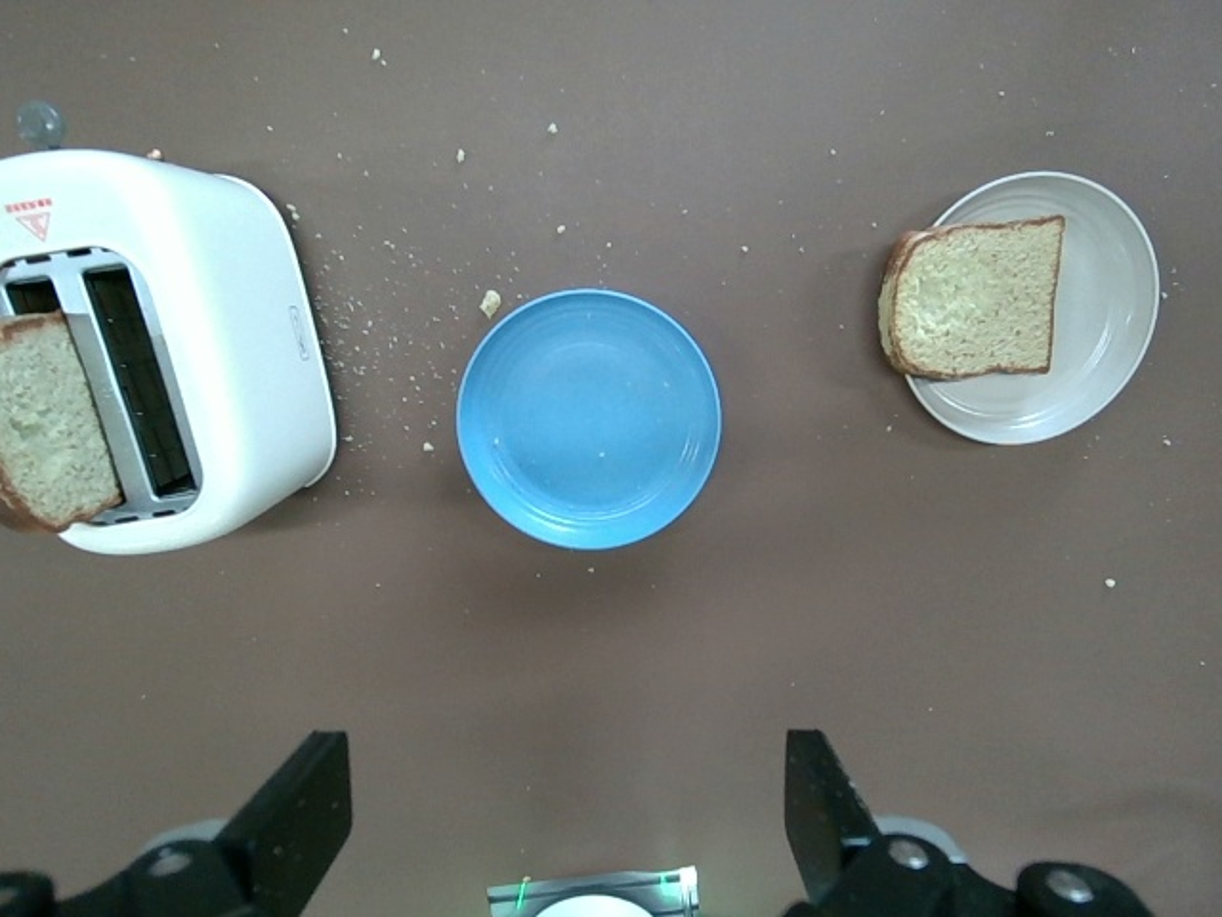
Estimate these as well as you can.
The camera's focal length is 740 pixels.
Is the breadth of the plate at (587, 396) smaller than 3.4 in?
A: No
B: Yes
A
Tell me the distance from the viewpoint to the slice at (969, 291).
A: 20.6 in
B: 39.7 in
A
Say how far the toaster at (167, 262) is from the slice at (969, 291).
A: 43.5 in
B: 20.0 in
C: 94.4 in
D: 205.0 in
B
